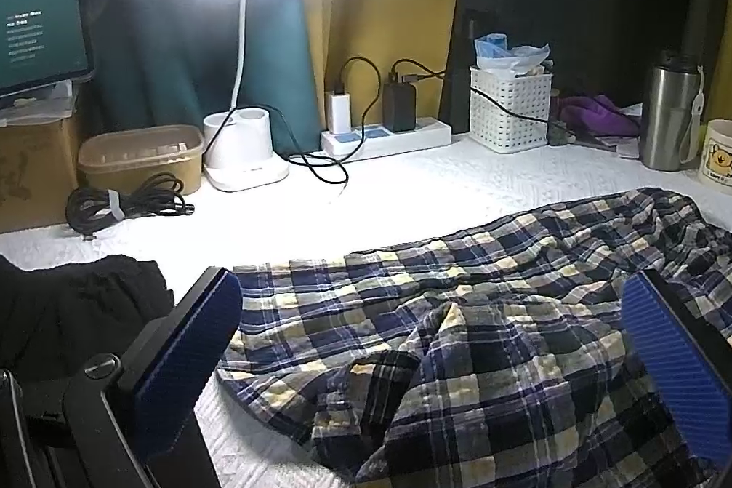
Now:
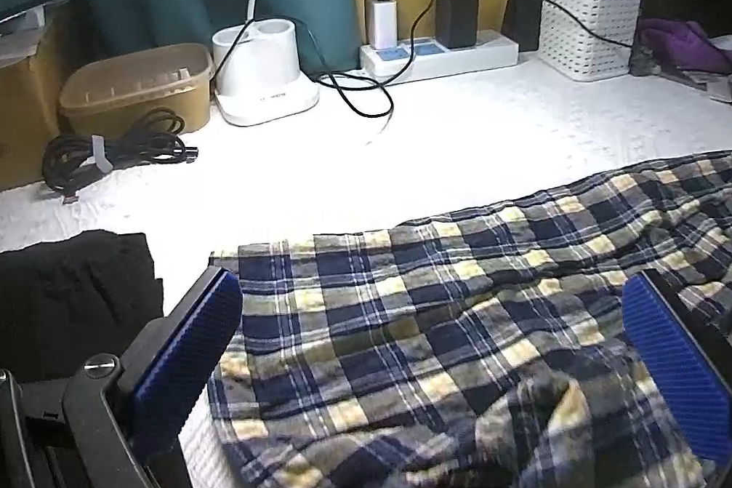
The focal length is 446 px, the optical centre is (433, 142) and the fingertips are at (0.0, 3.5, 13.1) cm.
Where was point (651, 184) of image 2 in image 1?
[550, 219]
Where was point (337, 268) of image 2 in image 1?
[306, 281]
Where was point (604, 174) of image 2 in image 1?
[511, 216]
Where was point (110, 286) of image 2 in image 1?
[134, 291]
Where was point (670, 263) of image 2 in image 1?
[563, 272]
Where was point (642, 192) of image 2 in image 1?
[541, 225]
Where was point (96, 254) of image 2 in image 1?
[121, 270]
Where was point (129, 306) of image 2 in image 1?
[148, 307]
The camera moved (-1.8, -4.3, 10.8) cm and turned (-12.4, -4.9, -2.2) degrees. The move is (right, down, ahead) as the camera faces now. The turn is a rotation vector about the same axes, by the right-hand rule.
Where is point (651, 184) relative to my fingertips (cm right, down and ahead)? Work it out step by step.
In image 1: (550, 219)
Lens distortion: too large to triangulate
Depth by eye ≈ 31.4 cm
Right of the camera ≈ 16.9 cm
Down from the camera ≈ 3.2 cm
Offset = (right, down, depth) - fingertips = (16.9, 3.2, 31.4) - (0.0, 3.5, 13.1) = (16.9, -0.3, 18.3) cm
Would closing now pinch that exact spot? no
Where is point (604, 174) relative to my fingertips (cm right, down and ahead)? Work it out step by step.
In image 1: (511, 216)
Lens distortion: too large to triangulate
Depth by eye ≈ 33.1 cm
Right of the camera ≈ 13.4 cm
Down from the camera ≈ 2.5 cm
Offset = (right, down, depth) - fingertips = (13.4, 2.5, 33.1) - (0.0, 3.5, 13.1) = (13.4, -1.0, 20.0) cm
Would closing now pinch that exact spot? no
